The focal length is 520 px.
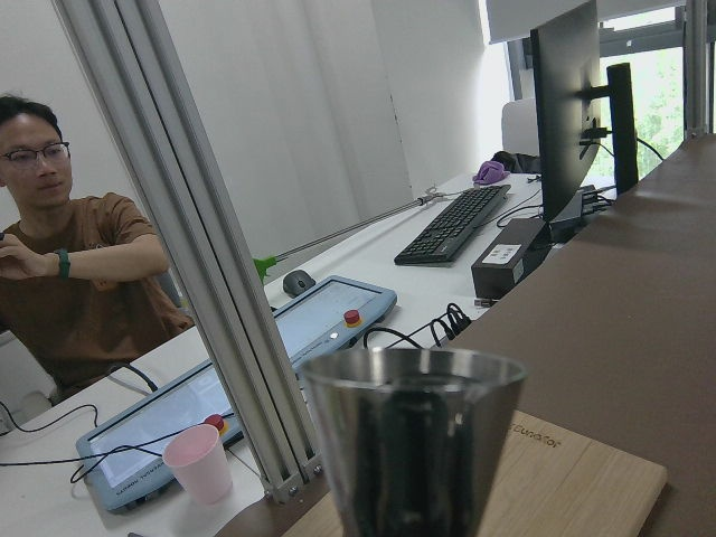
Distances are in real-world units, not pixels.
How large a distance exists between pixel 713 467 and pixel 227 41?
2.53 meters

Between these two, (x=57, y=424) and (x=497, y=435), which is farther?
(x=57, y=424)

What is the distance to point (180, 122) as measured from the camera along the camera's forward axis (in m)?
0.41

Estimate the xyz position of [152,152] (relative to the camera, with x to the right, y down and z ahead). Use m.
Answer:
(-0.157, -0.090, 0.396)

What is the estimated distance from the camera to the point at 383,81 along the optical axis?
225.5 cm

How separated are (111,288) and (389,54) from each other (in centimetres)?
152.4

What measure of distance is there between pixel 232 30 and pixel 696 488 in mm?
2566

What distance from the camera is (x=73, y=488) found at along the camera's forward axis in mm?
798

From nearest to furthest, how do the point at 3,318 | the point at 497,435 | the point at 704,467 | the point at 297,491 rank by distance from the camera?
the point at 497,435 → the point at 704,467 → the point at 297,491 → the point at 3,318

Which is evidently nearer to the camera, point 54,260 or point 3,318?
point 54,260

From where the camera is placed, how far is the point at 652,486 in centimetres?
42.7

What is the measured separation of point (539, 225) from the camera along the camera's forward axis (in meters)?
1.07

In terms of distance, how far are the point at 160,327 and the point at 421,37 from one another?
171.9 centimetres

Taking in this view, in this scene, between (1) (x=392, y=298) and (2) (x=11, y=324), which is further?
(2) (x=11, y=324)

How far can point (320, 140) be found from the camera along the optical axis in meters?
2.60

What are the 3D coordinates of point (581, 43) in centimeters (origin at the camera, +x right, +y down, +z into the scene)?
(42.6, -43.8, 99.4)

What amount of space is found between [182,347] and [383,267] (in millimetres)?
480

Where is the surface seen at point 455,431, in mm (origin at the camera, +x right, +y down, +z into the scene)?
(35, 57, 186)

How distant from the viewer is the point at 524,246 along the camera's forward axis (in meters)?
1.00

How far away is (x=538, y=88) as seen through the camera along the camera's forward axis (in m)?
0.81

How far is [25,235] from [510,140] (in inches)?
81.10

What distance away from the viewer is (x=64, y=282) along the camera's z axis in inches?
51.25

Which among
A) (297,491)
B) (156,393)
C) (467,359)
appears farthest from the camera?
(156,393)
